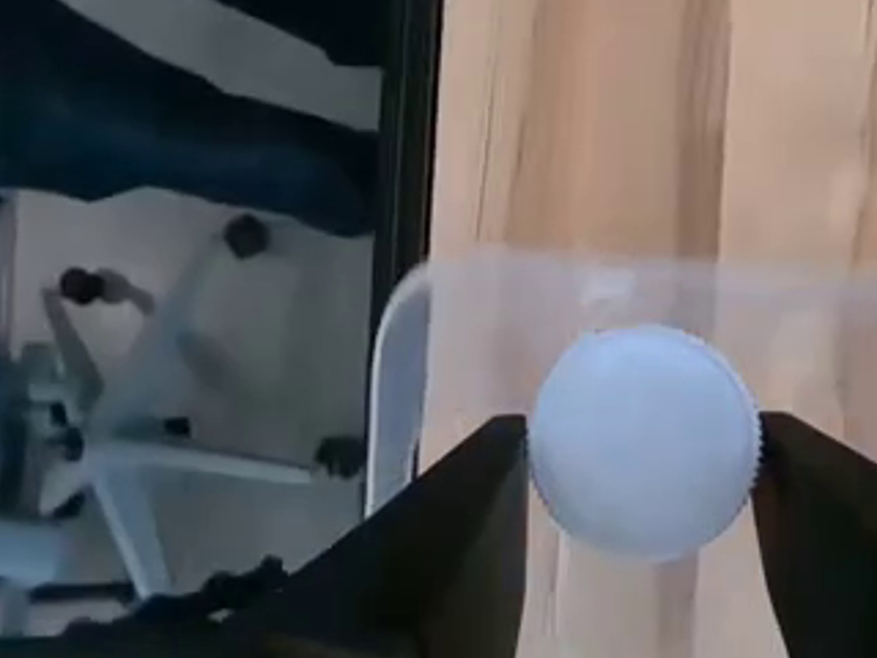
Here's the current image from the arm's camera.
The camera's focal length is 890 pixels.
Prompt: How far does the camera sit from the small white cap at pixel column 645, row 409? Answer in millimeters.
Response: Around 97 mm

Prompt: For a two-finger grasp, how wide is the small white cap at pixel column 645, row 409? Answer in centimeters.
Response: Around 2.5 cm

